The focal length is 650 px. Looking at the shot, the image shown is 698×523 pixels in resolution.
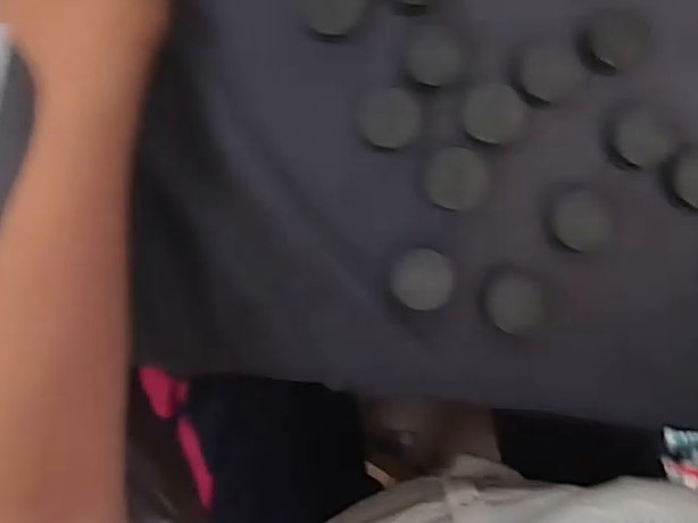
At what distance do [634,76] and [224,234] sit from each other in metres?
0.247

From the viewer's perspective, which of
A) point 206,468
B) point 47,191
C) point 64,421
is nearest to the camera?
point 64,421

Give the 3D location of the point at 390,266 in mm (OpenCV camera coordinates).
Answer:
(23, 3, 360)

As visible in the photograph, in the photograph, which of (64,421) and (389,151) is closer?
(64,421)

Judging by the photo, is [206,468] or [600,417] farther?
[206,468]

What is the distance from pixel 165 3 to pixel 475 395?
269mm

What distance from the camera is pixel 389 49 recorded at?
36.3cm

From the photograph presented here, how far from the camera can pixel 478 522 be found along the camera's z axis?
0.320 m

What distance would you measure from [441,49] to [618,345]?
19.0 centimetres

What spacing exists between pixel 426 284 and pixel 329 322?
0.188 ft

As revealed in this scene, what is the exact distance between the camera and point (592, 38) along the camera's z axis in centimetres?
37.2

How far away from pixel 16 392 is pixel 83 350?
0.032m

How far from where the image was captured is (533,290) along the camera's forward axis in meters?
0.362

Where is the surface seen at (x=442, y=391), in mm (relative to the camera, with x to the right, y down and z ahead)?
(51, 70, 355)

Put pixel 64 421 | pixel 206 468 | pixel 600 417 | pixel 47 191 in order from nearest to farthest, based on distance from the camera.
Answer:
pixel 64 421 < pixel 47 191 < pixel 600 417 < pixel 206 468

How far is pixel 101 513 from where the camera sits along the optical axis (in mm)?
269

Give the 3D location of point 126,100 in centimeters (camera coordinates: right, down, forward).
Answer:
(-11.1, -8.0, 32.6)

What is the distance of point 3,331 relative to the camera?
26.8 centimetres

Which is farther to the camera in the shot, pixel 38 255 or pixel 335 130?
pixel 335 130

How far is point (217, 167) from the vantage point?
359 mm

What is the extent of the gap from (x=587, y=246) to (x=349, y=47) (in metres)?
0.172

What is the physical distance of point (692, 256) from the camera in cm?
36.0

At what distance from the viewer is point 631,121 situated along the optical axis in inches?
14.44
